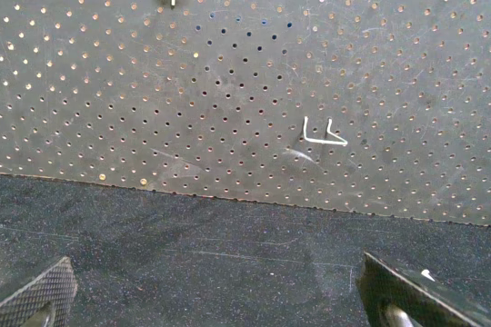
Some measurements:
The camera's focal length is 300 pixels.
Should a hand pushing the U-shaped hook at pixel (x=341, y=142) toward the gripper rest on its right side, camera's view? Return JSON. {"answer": "yes"}
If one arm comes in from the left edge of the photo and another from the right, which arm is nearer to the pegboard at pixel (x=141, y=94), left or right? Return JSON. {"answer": "left"}
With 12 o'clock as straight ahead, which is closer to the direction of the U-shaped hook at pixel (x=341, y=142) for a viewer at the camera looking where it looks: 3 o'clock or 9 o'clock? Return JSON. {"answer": "3 o'clock"}
